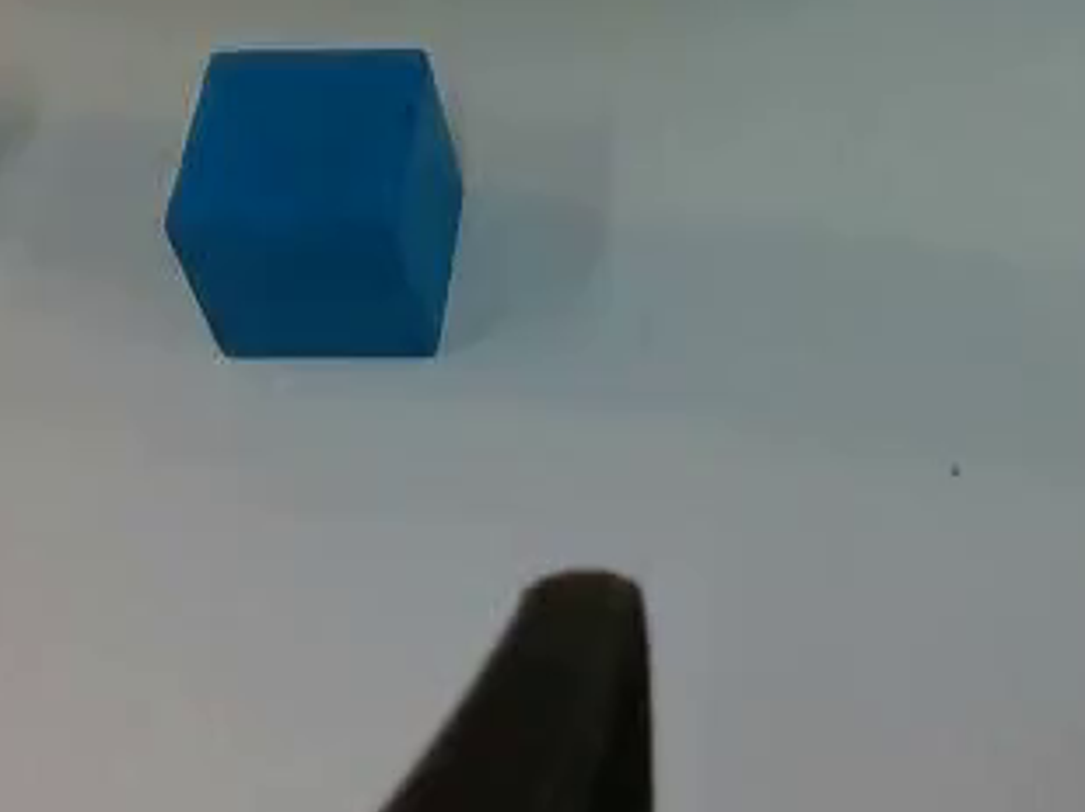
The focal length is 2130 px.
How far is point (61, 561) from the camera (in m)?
0.450
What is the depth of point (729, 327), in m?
0.473
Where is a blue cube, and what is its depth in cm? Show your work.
Position in the image: (316, 190)
Opposite edges: (313, 54), (313, 355)
Apparent size = 355 − 54 = 301 px
Real size ≈ 6.7 cm
Distance from the camera = focal length × real size ÷ apparent size = 2130 × 6.7 ÷ 301 = 47.4 cm
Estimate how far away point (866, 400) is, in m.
0.458
